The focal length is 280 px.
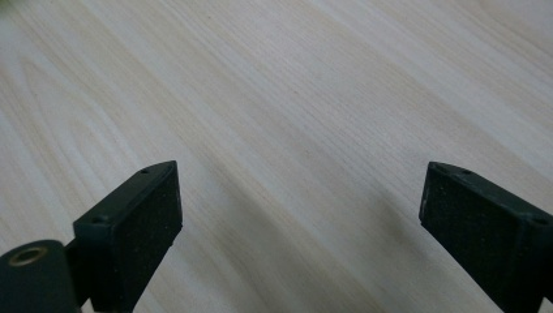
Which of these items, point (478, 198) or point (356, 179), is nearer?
point (478, 198)

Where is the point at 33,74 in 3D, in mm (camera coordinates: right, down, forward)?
(-126, -43, 146)

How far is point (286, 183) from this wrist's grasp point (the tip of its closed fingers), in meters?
0.010

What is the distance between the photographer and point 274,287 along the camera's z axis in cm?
11.2

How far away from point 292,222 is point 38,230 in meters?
0.114

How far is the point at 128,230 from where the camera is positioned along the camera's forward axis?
6.5 cm

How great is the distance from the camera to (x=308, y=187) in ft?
0.395

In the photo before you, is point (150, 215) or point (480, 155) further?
point (480, 155)

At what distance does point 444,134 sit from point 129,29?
16.2cm

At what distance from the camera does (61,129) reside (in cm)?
13.7

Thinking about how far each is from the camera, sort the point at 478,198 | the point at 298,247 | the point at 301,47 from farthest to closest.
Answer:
the point at 301,47 → the point at 298,247 → the point at 478,198

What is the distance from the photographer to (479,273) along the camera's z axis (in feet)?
0.236

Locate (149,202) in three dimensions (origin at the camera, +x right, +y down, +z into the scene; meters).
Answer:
(-0.033, 0.012, 0.074)

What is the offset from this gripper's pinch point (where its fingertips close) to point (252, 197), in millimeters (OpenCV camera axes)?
(-19, 9, 9)

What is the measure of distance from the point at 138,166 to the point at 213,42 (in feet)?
0.230

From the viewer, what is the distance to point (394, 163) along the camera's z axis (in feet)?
0.393

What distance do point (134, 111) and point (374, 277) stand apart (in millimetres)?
129

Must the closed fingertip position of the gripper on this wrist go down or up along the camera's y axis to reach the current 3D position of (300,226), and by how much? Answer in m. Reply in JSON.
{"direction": "down", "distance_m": 0.020}

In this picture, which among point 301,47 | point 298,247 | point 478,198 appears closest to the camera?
point 478,198

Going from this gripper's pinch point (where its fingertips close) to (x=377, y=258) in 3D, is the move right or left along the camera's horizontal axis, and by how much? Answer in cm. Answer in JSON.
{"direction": "right", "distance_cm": 3.1}

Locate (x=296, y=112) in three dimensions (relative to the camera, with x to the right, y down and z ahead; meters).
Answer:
(0.010, -0.020, 0.129)

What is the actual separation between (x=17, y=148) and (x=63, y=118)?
2.6cm

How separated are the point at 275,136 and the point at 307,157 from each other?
0.017 metres

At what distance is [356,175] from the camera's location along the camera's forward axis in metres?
0.120

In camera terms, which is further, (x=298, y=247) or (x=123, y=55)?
(x=123, y=55)

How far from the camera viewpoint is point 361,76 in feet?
0.427

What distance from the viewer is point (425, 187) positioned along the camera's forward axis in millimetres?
92
